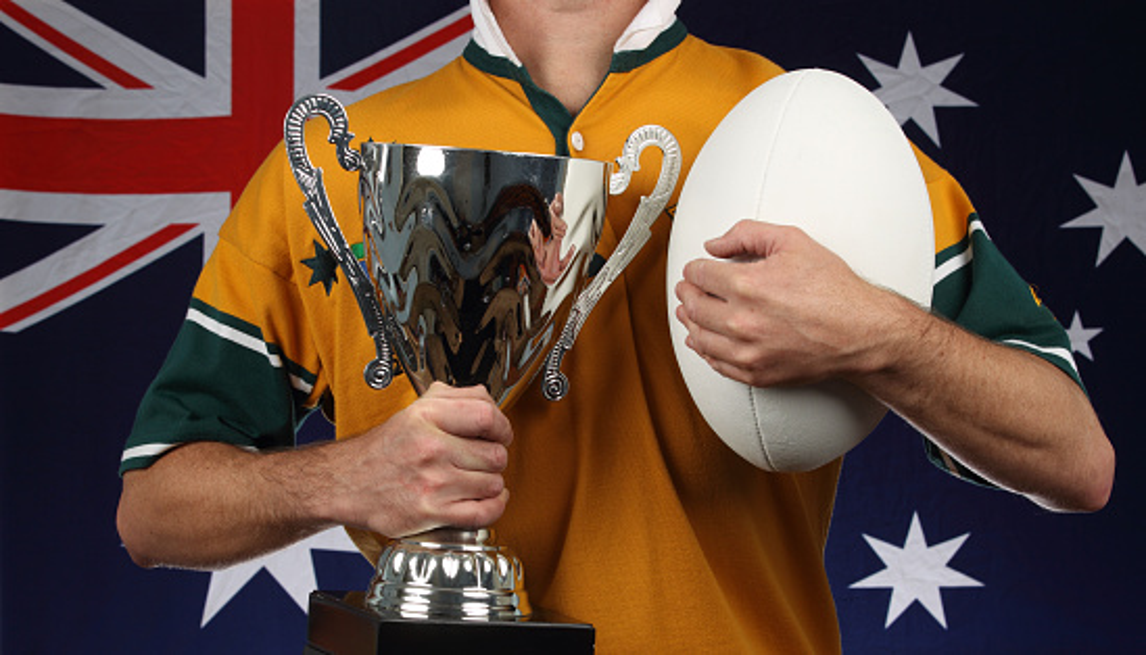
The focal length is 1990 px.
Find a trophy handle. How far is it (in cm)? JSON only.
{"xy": [330, 224], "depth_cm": 139.5}
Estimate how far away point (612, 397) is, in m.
1.571
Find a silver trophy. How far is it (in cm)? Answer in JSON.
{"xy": [472, 303], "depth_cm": 140.1}
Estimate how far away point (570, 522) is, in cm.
156.1
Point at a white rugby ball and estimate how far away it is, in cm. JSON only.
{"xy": [829, 199], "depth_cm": 135.0}
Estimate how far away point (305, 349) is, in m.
1.644
